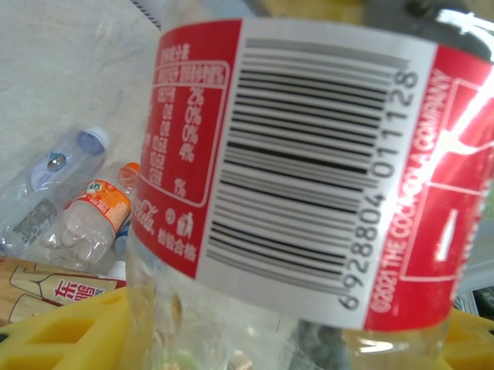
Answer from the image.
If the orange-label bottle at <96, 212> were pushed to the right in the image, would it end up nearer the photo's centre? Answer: yes
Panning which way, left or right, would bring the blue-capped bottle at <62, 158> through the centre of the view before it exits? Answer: left
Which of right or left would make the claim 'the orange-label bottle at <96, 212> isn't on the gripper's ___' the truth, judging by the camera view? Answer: right
